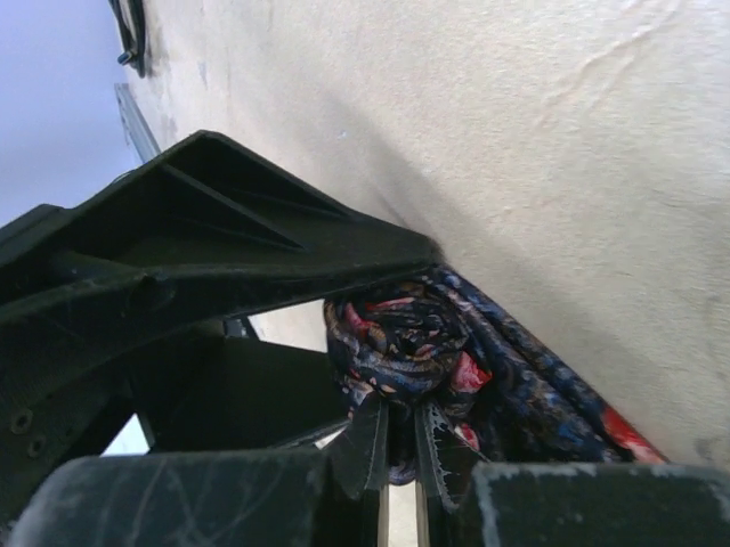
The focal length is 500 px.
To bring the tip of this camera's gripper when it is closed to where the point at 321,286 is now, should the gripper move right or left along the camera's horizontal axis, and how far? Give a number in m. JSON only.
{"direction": "left", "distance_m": 0.023}

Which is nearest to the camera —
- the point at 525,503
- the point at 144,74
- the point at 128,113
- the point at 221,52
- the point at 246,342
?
the point at 525,503

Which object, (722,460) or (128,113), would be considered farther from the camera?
(128,113)

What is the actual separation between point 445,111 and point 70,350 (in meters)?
0.106

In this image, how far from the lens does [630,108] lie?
0.088m

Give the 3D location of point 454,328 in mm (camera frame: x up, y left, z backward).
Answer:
(-16, -26, -139)

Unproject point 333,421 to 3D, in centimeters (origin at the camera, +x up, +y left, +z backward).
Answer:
(-5.1, 1.0, -17.2)

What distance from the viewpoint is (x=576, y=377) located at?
0.384 ft

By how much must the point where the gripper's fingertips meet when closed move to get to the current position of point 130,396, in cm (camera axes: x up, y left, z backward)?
(-0.1, 8.5, -1.7)

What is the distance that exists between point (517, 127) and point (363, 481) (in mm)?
85

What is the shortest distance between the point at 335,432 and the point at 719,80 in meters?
0.159

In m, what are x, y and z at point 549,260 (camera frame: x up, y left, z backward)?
(0.003, -0.045, -0.117)

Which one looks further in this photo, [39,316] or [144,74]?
[144,74]

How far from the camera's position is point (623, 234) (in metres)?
0.097

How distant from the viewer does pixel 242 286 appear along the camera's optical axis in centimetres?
12.5

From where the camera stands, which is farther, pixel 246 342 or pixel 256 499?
pixel 246 342

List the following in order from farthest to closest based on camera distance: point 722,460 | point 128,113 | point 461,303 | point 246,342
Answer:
1. point 128,113
2. point 246,342
3. point 461,303
4. point 722,460

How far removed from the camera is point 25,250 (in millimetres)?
110

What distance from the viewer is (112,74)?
2.205 feet

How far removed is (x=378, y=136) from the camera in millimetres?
170

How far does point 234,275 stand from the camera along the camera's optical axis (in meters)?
0.123

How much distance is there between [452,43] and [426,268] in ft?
0.205

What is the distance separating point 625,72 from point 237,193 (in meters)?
0.114

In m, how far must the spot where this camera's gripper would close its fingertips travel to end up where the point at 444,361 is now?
0.021

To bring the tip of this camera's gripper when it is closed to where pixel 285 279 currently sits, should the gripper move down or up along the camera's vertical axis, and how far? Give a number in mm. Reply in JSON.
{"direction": "up", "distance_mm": 36}

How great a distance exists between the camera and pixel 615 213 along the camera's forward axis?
97 mm

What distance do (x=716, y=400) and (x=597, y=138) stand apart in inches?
2.22
